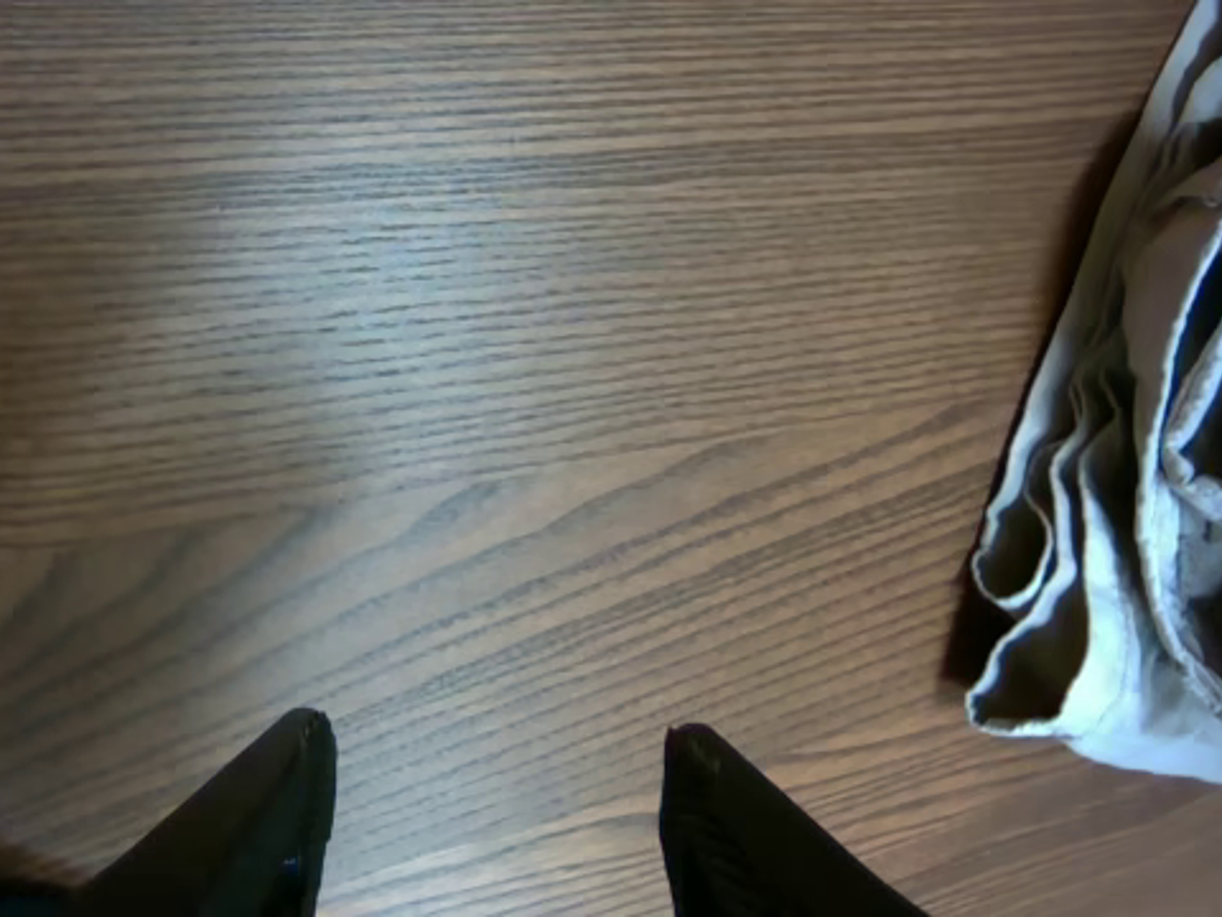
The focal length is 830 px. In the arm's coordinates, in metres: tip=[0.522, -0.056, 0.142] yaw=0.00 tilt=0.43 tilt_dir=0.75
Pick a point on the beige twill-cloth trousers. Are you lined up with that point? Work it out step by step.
Beige twill-cloth trousers: at (1144, 559)
Spot straight below the gripper: (333, 495)
Error right in the image ≈ 0.285 m
Error up in the image ≈ -0.032 m
Image right, in the arm's axes = (cos(yaw), sin(yaw)) = (cos(0.00), sin(0.00)) = (1.000, 0.000)
Image up, in the arm's axes = (-sin(yaw), cos(yaw)) = (0.000, 1.000)
Move = error right · image right + error up · image up = 0.285 · (1.000, 0.000) + (-0.032) · (0.000, 1.000) = (0.285, -0.032) m
Goal = tip + move = (0.522, -0.056) + (0.285, -0.032) = (0.807, -0.088) m
Distance to move = √(0.285² + (-0.032)²) = 0.287 m
Lined up (within 0.02 m)? 0.287 ≥ 0.02, so no
